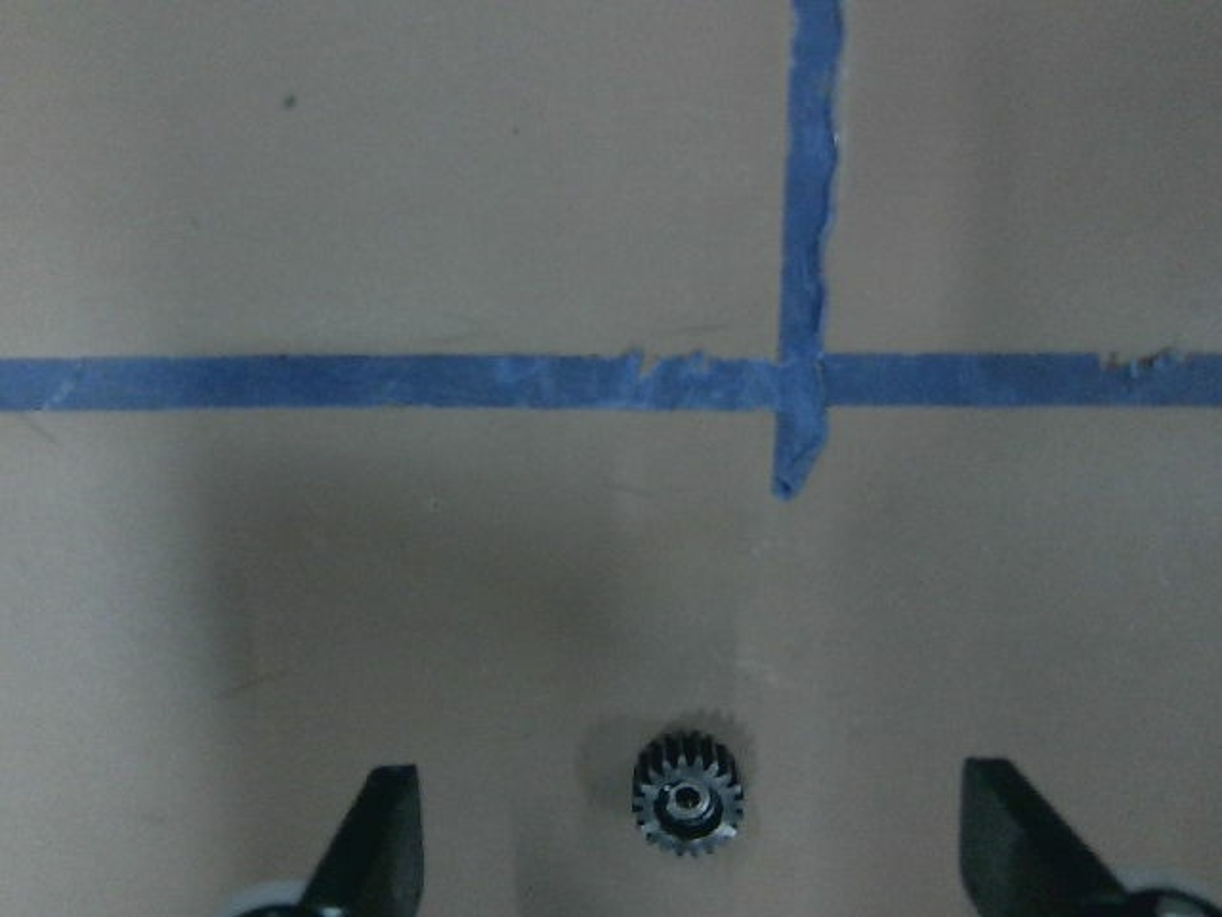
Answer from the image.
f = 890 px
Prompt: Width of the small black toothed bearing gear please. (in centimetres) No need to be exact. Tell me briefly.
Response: Somewhere near 2 centimetres.

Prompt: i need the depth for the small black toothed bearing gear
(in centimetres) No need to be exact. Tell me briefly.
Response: Looks like 17 centimetres.

